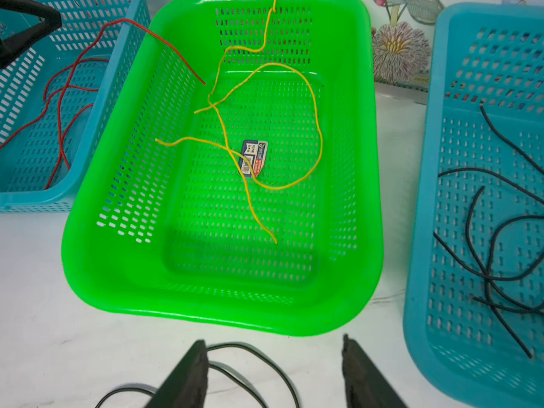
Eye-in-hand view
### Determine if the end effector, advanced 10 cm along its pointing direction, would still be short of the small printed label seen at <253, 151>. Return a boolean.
True

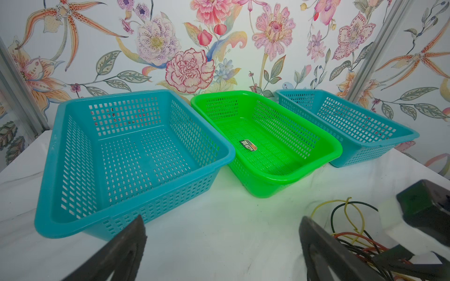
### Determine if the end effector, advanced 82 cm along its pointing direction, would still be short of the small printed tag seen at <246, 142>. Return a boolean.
False

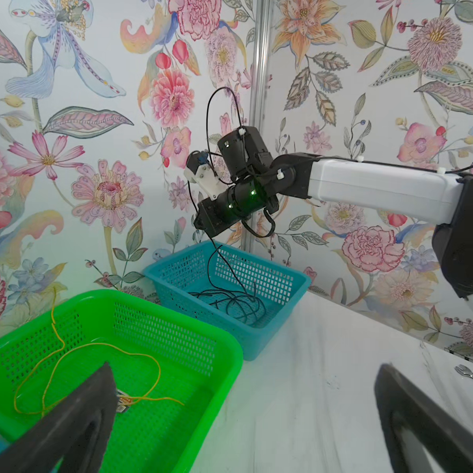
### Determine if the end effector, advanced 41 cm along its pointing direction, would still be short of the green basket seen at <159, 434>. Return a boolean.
False

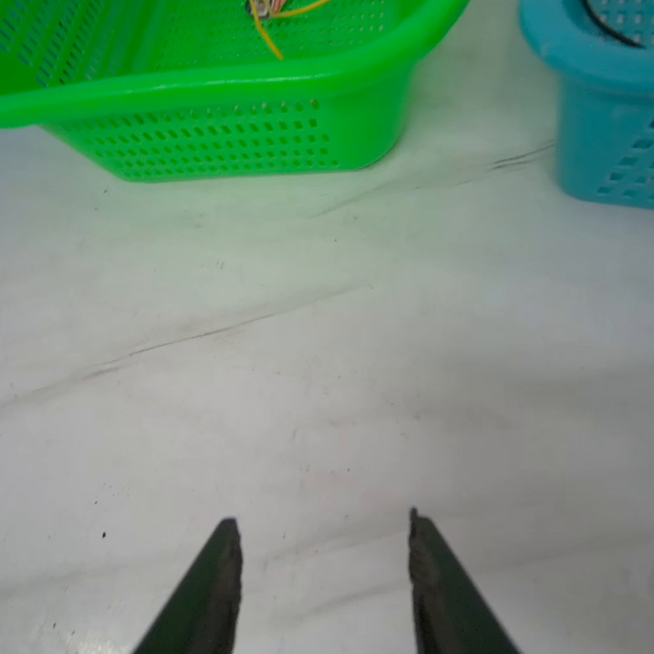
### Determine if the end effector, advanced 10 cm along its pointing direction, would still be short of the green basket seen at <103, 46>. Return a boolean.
True

